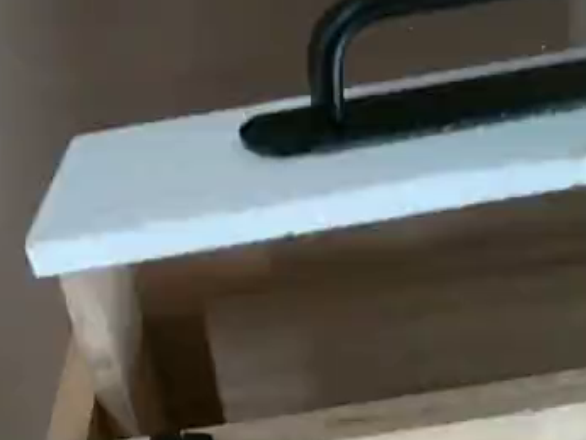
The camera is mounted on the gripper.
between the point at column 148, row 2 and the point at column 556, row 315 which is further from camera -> point at column 148, row 2
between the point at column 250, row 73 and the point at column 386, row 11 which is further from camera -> point at column 250, row 73
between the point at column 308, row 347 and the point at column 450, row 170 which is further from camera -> point at column 308, row 347
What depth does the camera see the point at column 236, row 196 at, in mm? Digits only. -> 138
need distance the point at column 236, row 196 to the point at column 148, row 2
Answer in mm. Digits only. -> 198
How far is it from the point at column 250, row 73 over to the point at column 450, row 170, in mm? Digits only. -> 202
